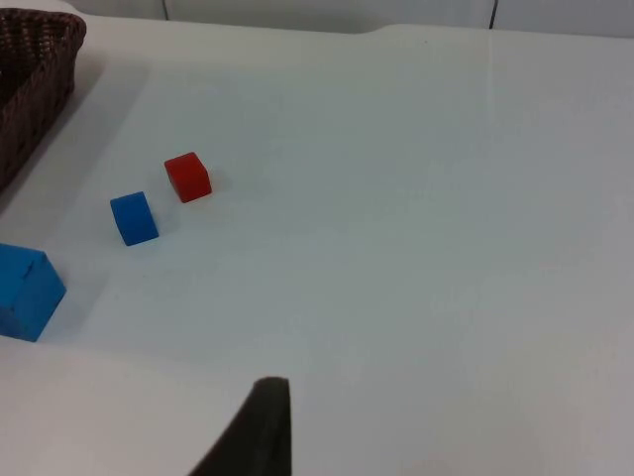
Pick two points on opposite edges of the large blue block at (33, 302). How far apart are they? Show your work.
Real size: about 6.8 cm
Opposite edges: (33, 249), (33, 341)
Size in the image = 341 - 249 = 92 px
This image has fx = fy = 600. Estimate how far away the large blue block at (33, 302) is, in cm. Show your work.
Depth = focal length * real size / size in the image = 600 * 6.8 / 92 = 44.3 cm
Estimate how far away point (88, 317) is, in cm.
46.5
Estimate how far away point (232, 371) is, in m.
0.432
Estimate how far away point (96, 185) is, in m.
0.558
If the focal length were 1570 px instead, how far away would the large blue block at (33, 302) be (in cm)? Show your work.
Depth = focal length * real size / size in the image = 1570 * 6.8 / 92 = 116.0 cm
